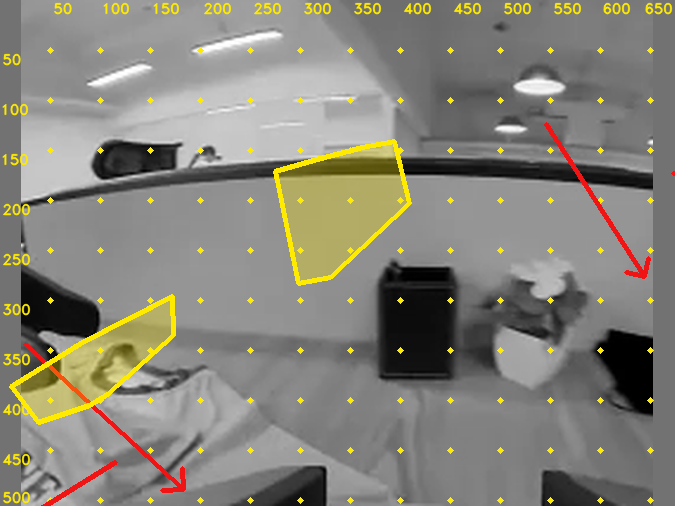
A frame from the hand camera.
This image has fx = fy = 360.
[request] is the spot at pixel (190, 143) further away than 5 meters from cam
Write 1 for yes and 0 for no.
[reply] 1
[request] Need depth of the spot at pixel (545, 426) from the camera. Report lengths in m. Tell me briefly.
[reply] Close to 0.27 meters.
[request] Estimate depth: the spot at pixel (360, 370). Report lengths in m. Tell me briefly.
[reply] Its depth is about 0.42 meters.
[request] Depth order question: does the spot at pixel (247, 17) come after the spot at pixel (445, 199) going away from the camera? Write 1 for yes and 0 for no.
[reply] 1
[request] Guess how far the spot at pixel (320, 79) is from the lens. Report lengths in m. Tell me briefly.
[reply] Maybe 5.09 meters.
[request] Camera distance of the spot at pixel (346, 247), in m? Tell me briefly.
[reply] About 0.49 meters.
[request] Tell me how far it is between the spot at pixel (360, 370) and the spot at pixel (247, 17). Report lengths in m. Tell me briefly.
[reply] About 5.53 meters.
